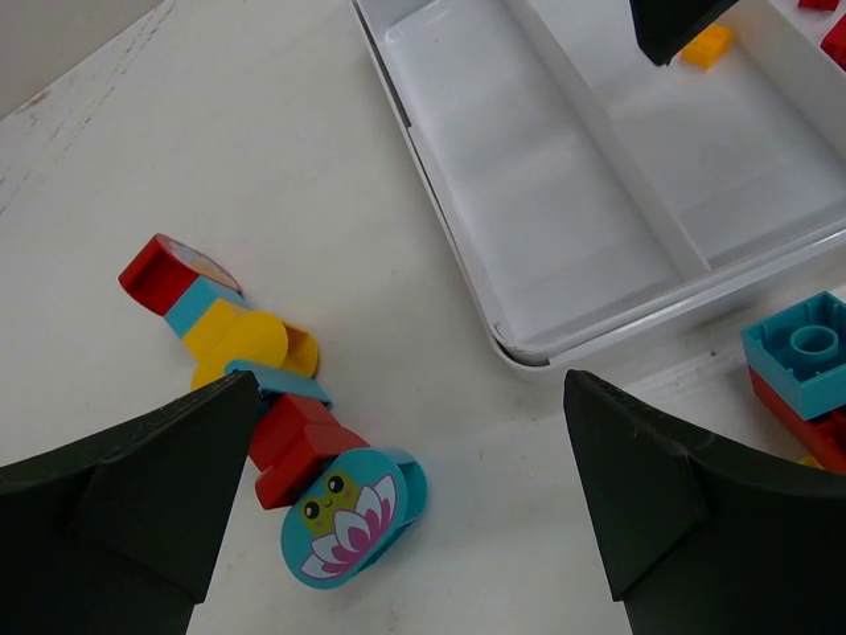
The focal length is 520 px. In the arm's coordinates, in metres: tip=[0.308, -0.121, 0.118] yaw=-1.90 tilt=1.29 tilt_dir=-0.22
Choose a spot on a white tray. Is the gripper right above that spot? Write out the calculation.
White tray: pixel (617, 197)
Spot straight below the gripper: (497, 437)
Gap right in the image ~ 0.068 m
Gap up in the image ~ 0.106 m
Image right, in the arm's axes = (cos(yaw), sin(yaw)) = (cos(-1.90), sin(-1.90)) = (-0.323, -0.946)
Image up, in the arm's axes = (-sin(yaw), cos(yaw)) = (0.946, -0.323)
Move = gap right * image right + gap up * image up = 0.068 * (-0.323, -0.946) + 0.106 * (0.946, -0.323) = (0.078, -0.099) m
Goal = tip + move = (0.308, -0.121) + (0.078, -0.099) = (0.386, -0.220) m
Distance to move = sqrt(0.078**2 + (-0.099)**2) = 0.126 m
Lined up (within 0.02 m)? 0.126 >= 0.02, so no
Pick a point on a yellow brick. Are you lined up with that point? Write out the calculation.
Yellow brick: pixel (711, 42)
Spot straight below the gripper: (497, 437)
Gap right in the image ~ 0.120 m
Gap up in the image ~ 0.173 m
Image right, in the arm's axes = (cos(yaw), sin(yaw)) = (cos(-1.90), sin(-1.90)) = (-0.323, -0.946)
Image up, in the arm's axes = (-sin(yaw), cos(yaw)) = (0.946, -0.323)
Move = gap right * image right + gap up * image up = 0.120 * (-0.323, -0.946) + 0.173 * (0.946, -0.323) = (0.125, -0.169) m
Goal = tip + move = (0.308, -0.121) + (0.125, -0.169) = (0.433, -0.290) m
Distance to move = sqrt(0.125**2 + (-0.169)**2) = 0.210 m
Lined up (within 0.02 m)? 0.210 >= 0.02, so no
